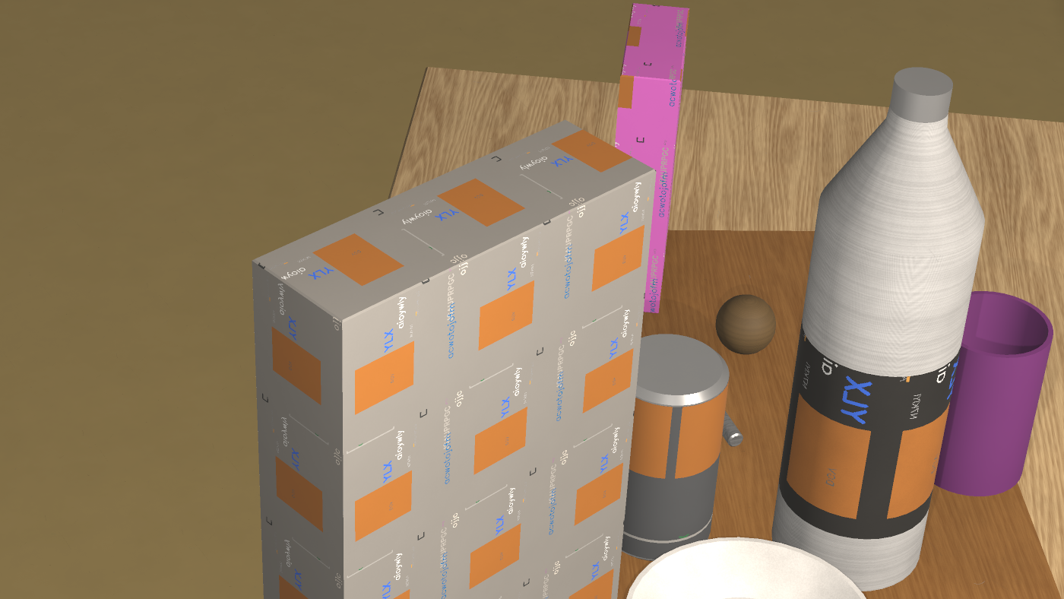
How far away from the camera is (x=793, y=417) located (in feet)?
3.98

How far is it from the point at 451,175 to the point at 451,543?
0.579 ft

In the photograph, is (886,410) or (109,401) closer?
(886,410)

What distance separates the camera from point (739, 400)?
1387 millimetres

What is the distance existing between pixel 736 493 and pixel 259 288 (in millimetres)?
465

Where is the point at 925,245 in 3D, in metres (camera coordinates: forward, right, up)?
(1.110, 0.203, 0.028)

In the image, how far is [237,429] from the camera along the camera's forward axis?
2.58 m

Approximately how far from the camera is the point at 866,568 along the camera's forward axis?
1234 millimetres

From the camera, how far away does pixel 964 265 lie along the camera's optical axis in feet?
3.70

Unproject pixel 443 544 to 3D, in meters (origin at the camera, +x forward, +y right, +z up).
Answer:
(1.020, -0.042, -0.116)

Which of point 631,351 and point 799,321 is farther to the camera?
point 799,321

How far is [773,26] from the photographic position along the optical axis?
3.50 m

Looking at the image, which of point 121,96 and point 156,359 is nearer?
point 156,359

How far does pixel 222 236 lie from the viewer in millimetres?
2917

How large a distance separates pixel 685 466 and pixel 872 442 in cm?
10.6

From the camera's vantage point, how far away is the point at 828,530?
1223 mm

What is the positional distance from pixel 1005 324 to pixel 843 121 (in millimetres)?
405
